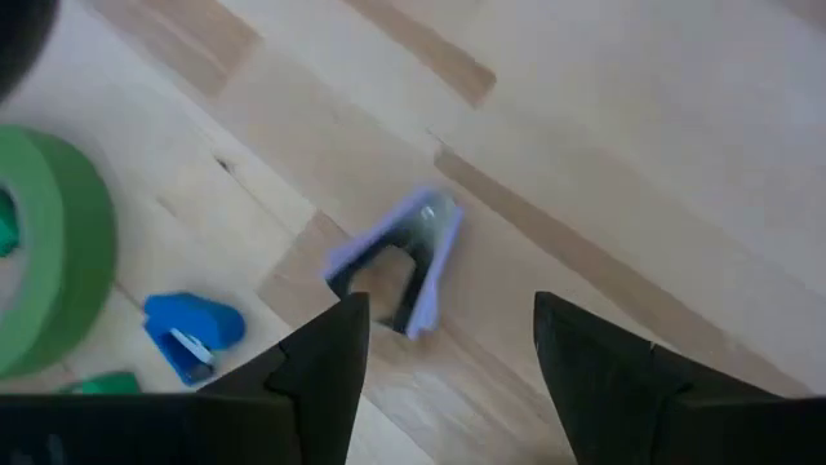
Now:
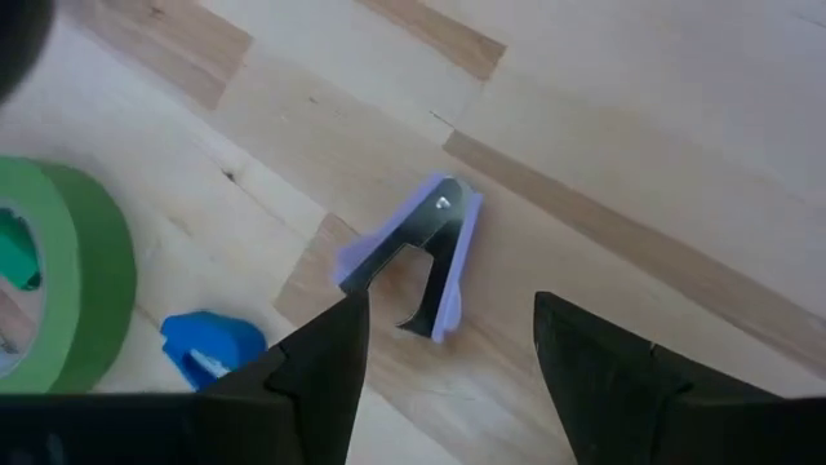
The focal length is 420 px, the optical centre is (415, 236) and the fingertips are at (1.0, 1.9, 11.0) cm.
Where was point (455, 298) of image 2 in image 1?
[432, 300]
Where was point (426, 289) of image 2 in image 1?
[406, 290]
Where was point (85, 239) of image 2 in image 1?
[70, 211]
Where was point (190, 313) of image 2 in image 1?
[173, 294]
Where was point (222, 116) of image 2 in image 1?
[222, 107]
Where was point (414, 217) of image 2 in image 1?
[401, 223]
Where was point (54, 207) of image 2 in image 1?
[41, 176]
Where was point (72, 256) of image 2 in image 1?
[57, 227]
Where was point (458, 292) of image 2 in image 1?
[435, 295]
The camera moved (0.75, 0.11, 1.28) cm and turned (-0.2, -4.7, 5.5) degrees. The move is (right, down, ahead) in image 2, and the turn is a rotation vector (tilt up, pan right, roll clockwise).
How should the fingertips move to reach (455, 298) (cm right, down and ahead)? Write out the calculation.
Match in image 1: (432, 300)
Lens distortion: small
With the camera's turn undone = (432, 300) rotated by (0.2, 4.7, -5.5) degrees = (473, 295)
Disparity in x = 473 - 455 = 18 px
Pixels from centre = 473 - 415 = 58 px
Depth = (focal length * move right - pixels from centre * move ahead) / disparity = (420 * 0.75 - 58 * 1.28) / 18 = (315 - 74.24) / 18 = 240.76 / 18 = 13.4 cm
Right of the camera = (x - centre x) * depth / focal length = (455 - 415) * 13.4 / 420 = 1.3 cm
Down from the camera = (y - centre y) * depth / focal length = (298 - 236) * 13.4 / 420 = 2.0 cm
From the fingertips = (right, down, depth) - fingertips = (1.3, 2.0, 13.4) - (1.0, 1.9, 11.0) = (0.3, 0.1, 2.4) cm
Between the fingers? no
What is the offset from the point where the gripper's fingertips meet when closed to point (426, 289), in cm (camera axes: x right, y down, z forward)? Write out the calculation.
Match in image 1: (406, 290)
Lens distortion: small
With the camera's turn undone = (406, 290) rotated by (0.2, 4.7, -5.5) degrees = (446, 288)
Disparity in x = 446 - 426 = 20 px
Pixels from centre = 446 - 415 = 31 px
Depth = (focal length * move right - pixels from centre * move ahead) / disparity = (420 * 0.75 - 31 * 1.28) / 20 = (315 - 39.68) / 20 = 275.32 / 20 = 13.8 cm
Right of the camera = (x - centre x) * depth / focal length = (426 - 415) * 13.8 / 420 = 0.4 cm
Down from the camera = (y - centre y) * depth / focal length = (289 - 236) * 13.8 / 420 = 1.7 cm
From the fingertips = (right, down, depth) - fingertips = (0.4, 1.7, 13.8) - (1.0, 1.9, 11.0) = (-0.6, -0.2, 2.8) cm
Between the fingers? no
